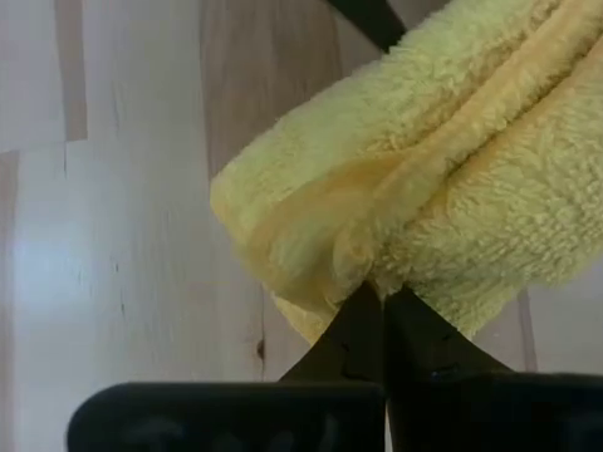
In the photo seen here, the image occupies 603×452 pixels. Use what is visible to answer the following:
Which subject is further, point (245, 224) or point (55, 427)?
point (55, 427)

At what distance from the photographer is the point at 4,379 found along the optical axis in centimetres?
13.6

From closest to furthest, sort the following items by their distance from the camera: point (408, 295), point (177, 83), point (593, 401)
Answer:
point (593, 401), point (408, 295), point (177, 83)

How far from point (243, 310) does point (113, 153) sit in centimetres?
6.4

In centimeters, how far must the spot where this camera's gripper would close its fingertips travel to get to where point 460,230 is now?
3.0

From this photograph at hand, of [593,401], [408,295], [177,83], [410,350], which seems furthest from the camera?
[177,83]

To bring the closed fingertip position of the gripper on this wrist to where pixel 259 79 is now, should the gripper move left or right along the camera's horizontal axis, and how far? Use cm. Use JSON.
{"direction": "left", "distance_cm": 3.1}

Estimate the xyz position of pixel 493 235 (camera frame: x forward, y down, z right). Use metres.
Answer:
(0.092, 0.002, 0.045)

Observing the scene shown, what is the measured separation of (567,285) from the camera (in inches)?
3.82

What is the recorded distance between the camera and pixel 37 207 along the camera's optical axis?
0.137 m

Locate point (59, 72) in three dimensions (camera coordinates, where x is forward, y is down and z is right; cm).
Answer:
(13.8, -5.0, -7.8)

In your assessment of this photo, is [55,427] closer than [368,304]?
No

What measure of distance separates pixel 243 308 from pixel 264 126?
5.3cm

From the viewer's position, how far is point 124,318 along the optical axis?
12.7 centimetres

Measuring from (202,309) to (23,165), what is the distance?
7.8 cm

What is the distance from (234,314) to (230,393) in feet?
0.277

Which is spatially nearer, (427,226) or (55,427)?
(427,226)

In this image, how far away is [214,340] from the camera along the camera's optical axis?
0.392 ft

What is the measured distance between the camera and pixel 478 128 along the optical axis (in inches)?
3.76

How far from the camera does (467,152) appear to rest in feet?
0.318

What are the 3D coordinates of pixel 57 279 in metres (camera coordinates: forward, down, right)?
(0.134, 0.017, -0.077)

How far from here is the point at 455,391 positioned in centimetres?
5.3

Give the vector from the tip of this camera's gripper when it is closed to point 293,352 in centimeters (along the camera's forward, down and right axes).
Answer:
(0.6, 1.6, -2.1)

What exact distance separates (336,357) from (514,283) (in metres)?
0.058

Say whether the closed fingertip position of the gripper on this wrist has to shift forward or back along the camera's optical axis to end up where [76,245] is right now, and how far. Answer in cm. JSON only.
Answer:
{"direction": "forward", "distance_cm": 2.5}

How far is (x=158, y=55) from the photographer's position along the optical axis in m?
0.129

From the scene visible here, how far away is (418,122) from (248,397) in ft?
0.274
